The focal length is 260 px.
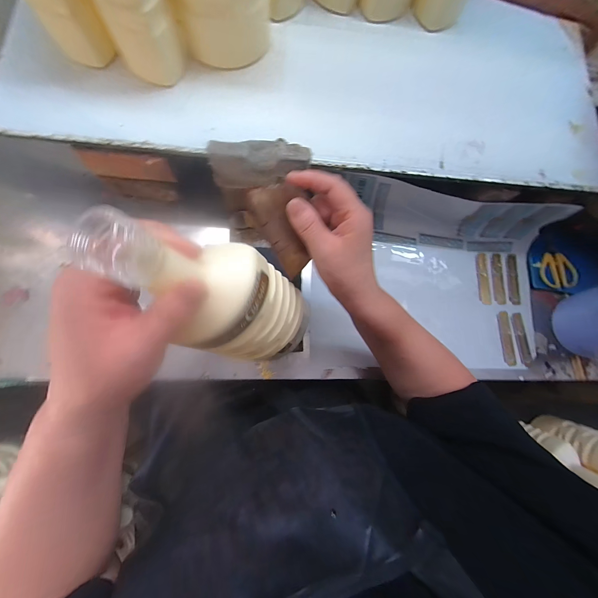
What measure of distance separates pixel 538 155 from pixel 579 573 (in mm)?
439

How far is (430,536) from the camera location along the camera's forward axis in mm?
178

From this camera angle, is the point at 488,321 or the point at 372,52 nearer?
the point at 372,52

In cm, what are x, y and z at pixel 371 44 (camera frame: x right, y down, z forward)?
(10.4, -36.6, 38.1)

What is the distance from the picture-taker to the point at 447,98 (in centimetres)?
36.8

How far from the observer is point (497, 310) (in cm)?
46.5

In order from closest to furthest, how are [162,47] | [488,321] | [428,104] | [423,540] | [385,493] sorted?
[423,540] < [385,493] < [162,47] < [428,104] < [488,321]

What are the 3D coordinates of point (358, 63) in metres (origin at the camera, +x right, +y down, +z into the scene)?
(0.084, -0.336, 0.377)

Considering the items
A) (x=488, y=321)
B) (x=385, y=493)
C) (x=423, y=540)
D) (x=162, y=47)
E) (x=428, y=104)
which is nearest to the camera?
(x=423, y=540)

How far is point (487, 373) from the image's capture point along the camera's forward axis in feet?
1.517

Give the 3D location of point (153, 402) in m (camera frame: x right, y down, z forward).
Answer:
(-0.247, 0.175, 0.448)

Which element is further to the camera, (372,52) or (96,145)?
(372,52)

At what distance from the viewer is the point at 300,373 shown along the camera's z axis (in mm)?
425

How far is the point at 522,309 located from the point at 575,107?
0.302 m

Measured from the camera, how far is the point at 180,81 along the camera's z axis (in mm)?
339

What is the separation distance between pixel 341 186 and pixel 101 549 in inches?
14.68

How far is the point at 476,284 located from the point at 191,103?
1.699 feet

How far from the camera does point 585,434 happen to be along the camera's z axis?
61.8 cm

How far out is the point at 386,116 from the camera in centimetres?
35.8

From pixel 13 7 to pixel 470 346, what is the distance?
0.822 metres

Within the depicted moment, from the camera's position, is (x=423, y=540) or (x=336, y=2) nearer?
(x=423, y=540)

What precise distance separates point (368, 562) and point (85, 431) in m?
0.208

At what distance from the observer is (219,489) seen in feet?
0.822
